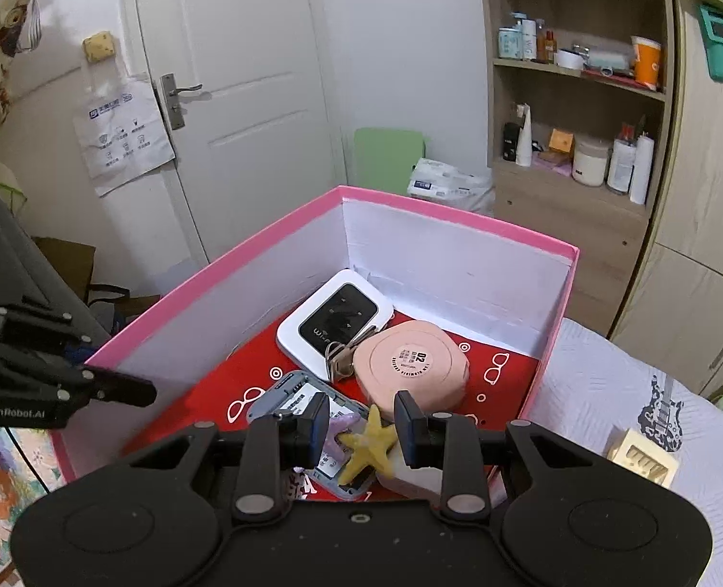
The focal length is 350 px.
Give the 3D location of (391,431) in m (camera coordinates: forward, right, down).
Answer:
(0.202, 0.018, 0.083)

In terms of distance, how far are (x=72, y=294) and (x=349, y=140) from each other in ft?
4.50

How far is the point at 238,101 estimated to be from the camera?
114.8 cm

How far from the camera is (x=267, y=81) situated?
1.20 m

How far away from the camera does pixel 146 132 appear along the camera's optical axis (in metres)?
0.92

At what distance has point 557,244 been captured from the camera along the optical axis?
0.21 meters

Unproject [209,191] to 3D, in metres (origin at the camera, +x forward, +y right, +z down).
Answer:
(1.205, -0.563, -0.389)

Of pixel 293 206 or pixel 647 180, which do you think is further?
pixel 293 206

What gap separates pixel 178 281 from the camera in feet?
4.02

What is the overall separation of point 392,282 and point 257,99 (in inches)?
48.82

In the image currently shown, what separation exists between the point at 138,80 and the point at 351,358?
116.9 cm

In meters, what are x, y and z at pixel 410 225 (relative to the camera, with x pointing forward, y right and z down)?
(0.281, 0.039, -0.055)

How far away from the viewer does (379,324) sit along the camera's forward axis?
292mm

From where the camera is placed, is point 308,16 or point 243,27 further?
point 308,16

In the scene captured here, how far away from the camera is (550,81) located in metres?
0.87

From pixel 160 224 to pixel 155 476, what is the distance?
4.167 feet

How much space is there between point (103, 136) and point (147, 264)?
490 millimetres

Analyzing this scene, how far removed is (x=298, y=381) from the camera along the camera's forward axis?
0.812ft

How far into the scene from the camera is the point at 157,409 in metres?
0.21

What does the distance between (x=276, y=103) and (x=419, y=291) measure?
1.31m

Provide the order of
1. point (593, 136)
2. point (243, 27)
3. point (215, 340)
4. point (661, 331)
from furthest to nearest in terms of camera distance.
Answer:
1. point (243, 27)
2. point (593, 136)
3. point (661, 331)
4. point (215, 340)

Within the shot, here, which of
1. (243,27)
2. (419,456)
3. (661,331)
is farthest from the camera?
(243,27)

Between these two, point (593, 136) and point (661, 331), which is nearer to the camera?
point (661, 331)
